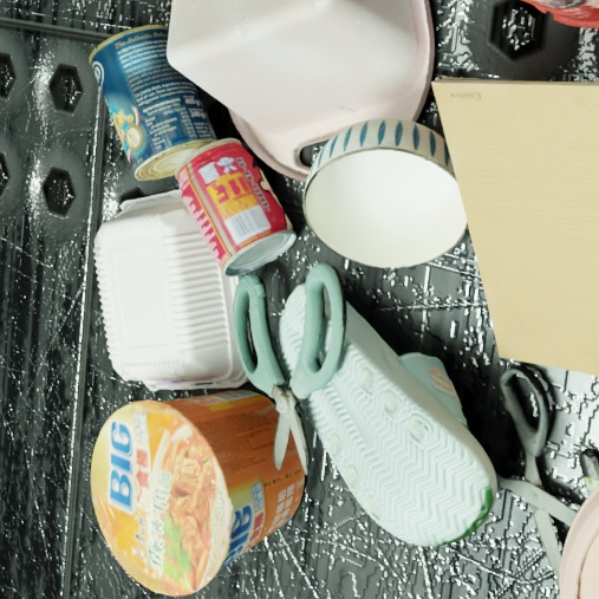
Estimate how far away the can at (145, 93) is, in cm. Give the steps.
Opposite edges: (113, 35), (173, 176)
Real size across the line of sight ≈ 12.8 cm
Apparent size = sqrt((173 - 113)^2 + (176 - 35)^2) = 153 px
Focal length ≈ 1080 px
Distance from the camera = focal length * real size / apparent size = 1080 * 12.8 / 153 = 90.4 cm
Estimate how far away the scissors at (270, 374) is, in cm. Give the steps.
Opposite edges: (251, 274), (281, 466)
Real size across the line of sight ≈ 14.9 cm
Apparent size = sqrt((281 - 251)^2 + (466 - 274)^2) = 194 px
Distance from the camera = focal length * real size / apparent size = 1080 * 14.9 / 194 = 82.9 cm
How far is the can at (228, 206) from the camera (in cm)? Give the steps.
Opposite edges: (202, 147), (267, 264)
Real size across the line of sight ≈ 10.7 cm
Apparent size = sqrt((267 - 202)^2 + (264 - 147)^2) = 134 px
Distance from the camera = focal length * real size / apparent size = 1080 * 10.7 / 134 = 86.2 cm
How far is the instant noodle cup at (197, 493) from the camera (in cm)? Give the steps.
Opposite edges: (90, 490), (304, 490)
Real size across the line of sight ≈ 17.2 cm
Apparent size = 304 - 90 = 214 px
Distance from the camera = focal length * real size / apparent size = 1080 * 17.2 / 214 = 86.8 cm
